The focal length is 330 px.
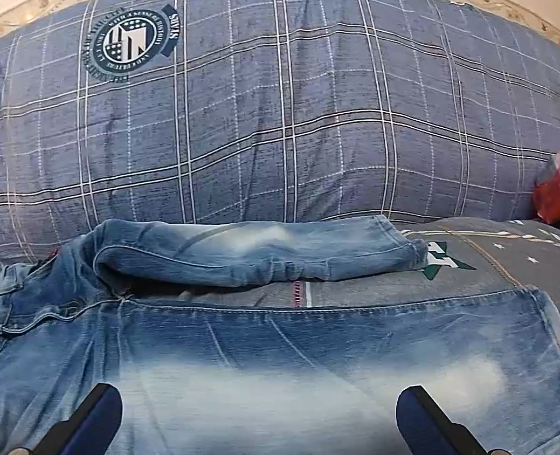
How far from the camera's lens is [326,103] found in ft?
1.539

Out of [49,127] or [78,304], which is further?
[49,127]

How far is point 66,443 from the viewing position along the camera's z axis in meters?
0.059

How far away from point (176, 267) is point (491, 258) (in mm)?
365

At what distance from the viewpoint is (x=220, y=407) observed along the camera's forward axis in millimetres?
190

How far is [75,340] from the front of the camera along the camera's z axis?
0.783 ft

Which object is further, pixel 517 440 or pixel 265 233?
pixel 265 233

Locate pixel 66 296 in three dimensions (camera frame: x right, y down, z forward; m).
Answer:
(-0.219, 0.063, 0.285)

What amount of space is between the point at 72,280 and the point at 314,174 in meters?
0.348

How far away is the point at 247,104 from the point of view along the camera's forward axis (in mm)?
459

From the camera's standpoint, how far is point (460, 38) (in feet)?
1.628

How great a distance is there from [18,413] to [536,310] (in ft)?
1.458

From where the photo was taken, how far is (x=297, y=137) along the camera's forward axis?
47.0 centimetres

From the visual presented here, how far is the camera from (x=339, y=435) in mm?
169

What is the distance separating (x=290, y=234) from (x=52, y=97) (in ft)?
1.433

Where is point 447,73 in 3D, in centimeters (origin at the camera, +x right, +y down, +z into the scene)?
(29.8, -28.7, 49.6)

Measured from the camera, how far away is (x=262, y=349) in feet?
0.773

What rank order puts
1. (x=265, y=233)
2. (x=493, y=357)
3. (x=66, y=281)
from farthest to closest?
(x=265, y=233), (x=66, y=281), (x=493, y=357)

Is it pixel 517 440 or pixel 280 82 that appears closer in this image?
pixel 517 440

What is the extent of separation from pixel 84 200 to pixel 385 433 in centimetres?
47.8

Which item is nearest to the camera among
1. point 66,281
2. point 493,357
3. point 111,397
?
point 111,397

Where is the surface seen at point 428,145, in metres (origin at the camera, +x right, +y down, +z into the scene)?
(0.241, -0.141, 0.496)

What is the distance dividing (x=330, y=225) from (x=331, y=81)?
222mm
